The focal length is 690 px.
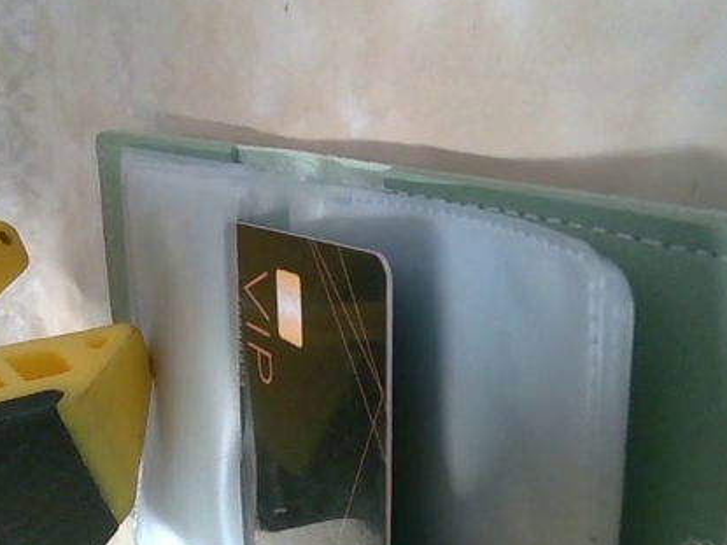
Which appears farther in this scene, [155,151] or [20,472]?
[155,151]

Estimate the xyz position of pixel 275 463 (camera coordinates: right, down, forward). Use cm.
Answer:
(-1.5, 3.3, 11.8)

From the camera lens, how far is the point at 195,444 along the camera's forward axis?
150 millimetres

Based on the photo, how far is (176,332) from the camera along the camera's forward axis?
0.496 feet

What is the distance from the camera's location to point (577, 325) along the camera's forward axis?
7.3 centimetres

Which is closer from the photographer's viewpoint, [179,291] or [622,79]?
[622,79]

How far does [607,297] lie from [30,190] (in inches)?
9.74

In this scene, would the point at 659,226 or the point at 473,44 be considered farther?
the point at 473,44

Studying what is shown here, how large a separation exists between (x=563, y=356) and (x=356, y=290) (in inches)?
1.23

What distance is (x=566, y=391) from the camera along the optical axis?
7.4 centimetres

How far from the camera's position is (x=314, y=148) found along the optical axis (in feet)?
0.390

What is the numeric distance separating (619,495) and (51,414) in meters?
0.096

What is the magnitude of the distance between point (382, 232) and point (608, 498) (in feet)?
0.151

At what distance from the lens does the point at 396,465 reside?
0.099 meters

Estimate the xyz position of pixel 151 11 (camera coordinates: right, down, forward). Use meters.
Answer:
(-0.049, -0.060, 0.166)

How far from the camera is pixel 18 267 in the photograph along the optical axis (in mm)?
209

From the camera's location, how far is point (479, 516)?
0.284ft

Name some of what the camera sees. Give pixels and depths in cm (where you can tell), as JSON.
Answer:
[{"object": "bench", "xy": [522, 30], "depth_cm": 8.4}, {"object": "clear plastic sleeves", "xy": [496, 382]}, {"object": "open card holder", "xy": [724, 435], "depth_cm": 6.5}]
